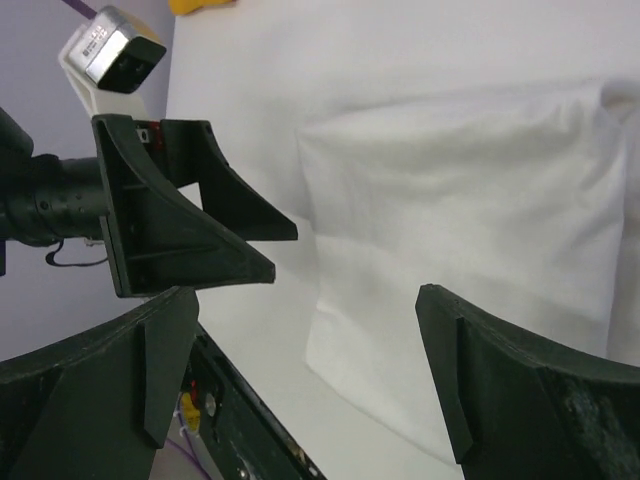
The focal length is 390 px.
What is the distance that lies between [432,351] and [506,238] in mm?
112

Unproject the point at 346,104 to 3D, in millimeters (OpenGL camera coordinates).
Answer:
(19, 113, -322)

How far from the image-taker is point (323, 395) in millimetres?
344

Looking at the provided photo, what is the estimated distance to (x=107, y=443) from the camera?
3.38 inches

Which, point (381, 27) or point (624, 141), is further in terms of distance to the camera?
point (381, 27)

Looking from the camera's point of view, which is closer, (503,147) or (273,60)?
(503,147)

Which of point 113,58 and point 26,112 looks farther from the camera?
point 26,112

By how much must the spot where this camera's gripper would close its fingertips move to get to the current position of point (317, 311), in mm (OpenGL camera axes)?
(1, -42, -201)

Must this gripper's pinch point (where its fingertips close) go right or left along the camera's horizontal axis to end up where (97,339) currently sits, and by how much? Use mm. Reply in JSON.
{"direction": "left", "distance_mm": 46}

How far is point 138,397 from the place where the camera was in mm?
100

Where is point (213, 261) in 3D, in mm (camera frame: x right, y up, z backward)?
(-64, -11, -229)

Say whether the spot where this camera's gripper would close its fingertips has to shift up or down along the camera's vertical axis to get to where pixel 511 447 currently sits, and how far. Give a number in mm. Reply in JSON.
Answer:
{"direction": "down", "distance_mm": 21}

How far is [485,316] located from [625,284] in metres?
0.117

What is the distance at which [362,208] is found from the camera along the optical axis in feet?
0.978

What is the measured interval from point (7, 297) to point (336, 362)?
651 millimetres

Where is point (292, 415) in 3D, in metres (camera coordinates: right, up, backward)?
(-0.029, -0.169, -0.381)

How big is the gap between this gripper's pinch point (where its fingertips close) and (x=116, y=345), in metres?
0.072

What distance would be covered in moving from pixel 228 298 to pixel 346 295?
0.713 ft

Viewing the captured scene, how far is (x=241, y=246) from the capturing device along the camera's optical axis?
226mm

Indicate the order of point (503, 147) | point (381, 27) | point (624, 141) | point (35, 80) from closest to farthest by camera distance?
point (624, 141)
point (503, 147)
point (381, 27)
point (35, 80)

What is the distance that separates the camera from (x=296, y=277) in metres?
0.376

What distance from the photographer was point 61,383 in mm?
71

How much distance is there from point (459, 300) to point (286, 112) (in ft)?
1.056

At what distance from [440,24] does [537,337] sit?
9.10 inches

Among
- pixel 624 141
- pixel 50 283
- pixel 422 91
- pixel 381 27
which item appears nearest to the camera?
pixel 624 141

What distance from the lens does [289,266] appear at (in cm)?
38.6

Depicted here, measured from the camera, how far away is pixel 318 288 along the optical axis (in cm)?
34.9
